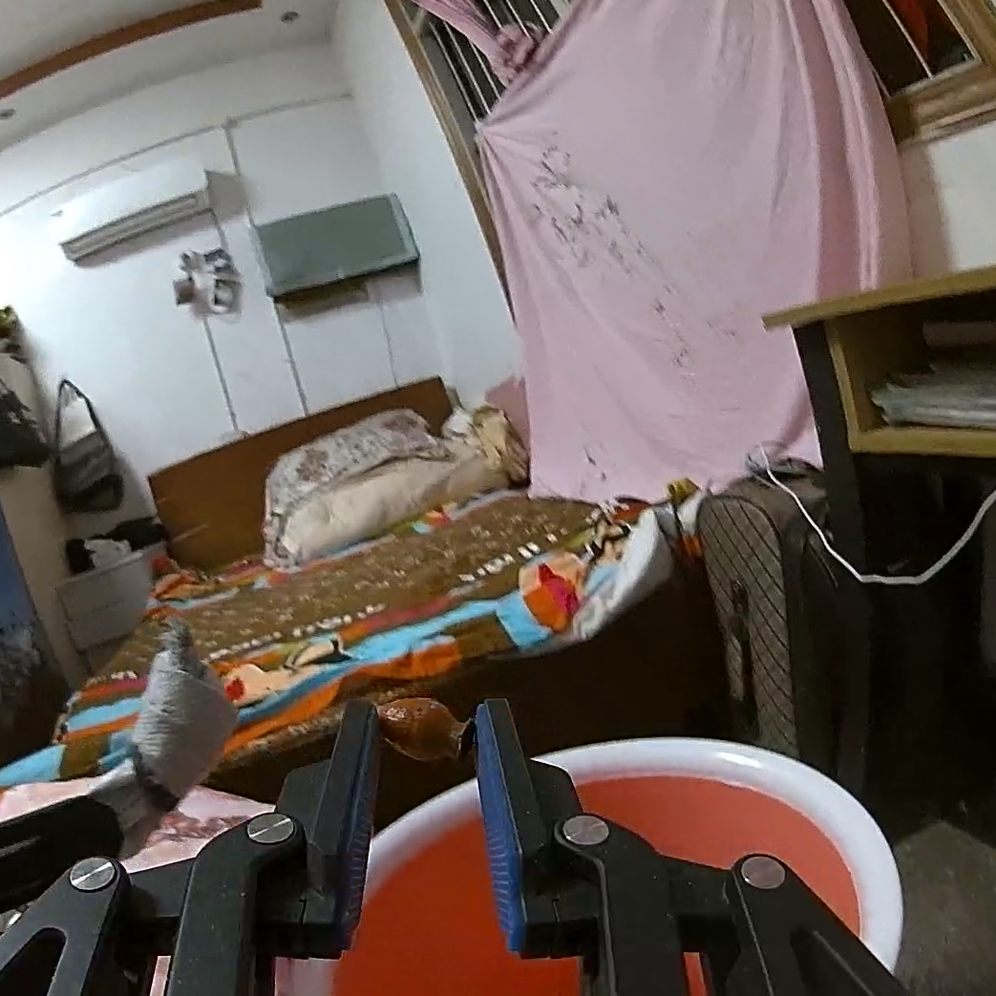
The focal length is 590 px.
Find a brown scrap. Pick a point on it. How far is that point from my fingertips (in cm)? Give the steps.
Where the fingertips would meet: at (421, 727), depth ~ 12.9 cm
Brown scrap: at (421, 727), depth ~ 11.7 cm
Forward = object depth - fingertip depth = 11.7 - 12.9 = -1.2 cm
Right of the fingertips ~ 0.0 cm
Down from the fingertips ~ -0.4 cm
Straight-line distance = sqrt(forward**2 + right**2 + down**2) = sqrt((-1.2)**2 + 0.0**2 + (-0.4)**2) = 1.3 cm
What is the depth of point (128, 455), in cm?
248.4
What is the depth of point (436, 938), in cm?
28.6
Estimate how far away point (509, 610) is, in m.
0.769
